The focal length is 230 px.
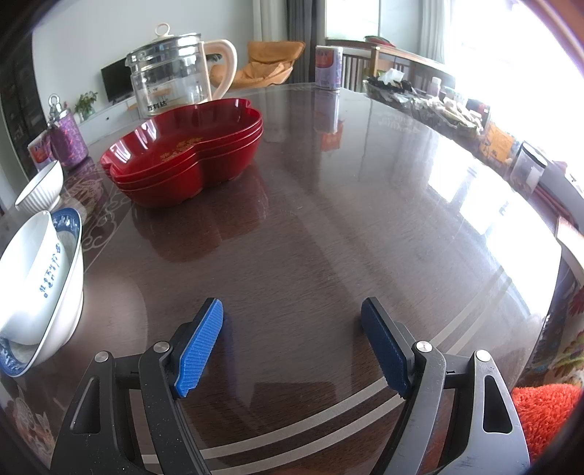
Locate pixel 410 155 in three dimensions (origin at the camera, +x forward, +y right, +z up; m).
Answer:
(0.248, 0.159, 0.113)

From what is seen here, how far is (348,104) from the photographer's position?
15.17 inches

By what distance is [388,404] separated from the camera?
3.36 inches

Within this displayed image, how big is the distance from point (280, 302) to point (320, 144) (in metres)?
0.20

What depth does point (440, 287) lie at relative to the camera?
0.13 meters

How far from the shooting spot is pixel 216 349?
0.360 feet

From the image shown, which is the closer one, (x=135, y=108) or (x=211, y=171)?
(x=211, y=171)

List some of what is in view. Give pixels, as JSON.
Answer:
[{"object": "glass kettle", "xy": [171, 80]}, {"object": "orange cushion", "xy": [547, 412]}, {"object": "ribbed bowl", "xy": [40, 192]}]

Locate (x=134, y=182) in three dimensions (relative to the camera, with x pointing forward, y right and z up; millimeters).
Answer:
(136, -116, 45)

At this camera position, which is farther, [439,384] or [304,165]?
[304,165]

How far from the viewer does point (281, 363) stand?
0.344ft

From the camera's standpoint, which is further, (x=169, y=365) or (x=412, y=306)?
(x=412, y=306)

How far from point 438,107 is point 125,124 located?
2.97 metres

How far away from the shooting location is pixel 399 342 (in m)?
0.07

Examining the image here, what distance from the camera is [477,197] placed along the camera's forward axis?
0.639ft

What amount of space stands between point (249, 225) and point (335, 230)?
6.5cm

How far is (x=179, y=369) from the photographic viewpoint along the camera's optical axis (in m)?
0.06

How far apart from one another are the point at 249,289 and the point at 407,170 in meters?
0.21
